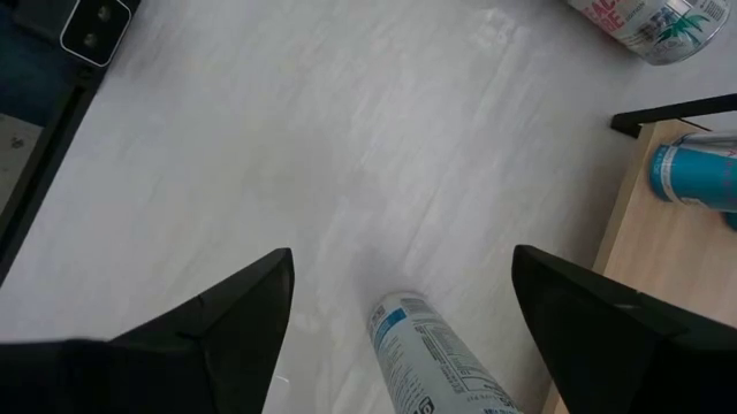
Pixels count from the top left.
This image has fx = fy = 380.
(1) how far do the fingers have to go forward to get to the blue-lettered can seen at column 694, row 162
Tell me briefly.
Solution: 142 mm forward.
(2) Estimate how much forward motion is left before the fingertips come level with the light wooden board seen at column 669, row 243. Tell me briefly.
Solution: 162 mm from the fingertips.
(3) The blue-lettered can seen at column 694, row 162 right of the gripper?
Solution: Yes.
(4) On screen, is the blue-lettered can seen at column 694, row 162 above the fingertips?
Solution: Yes.
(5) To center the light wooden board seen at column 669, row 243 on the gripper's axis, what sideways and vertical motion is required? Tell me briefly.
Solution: The gripper should go 223 mm right and 71 mm down.
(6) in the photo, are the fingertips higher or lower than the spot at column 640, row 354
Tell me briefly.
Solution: In the photo, the fingertips appear higher than the spot at column 640, row 354.
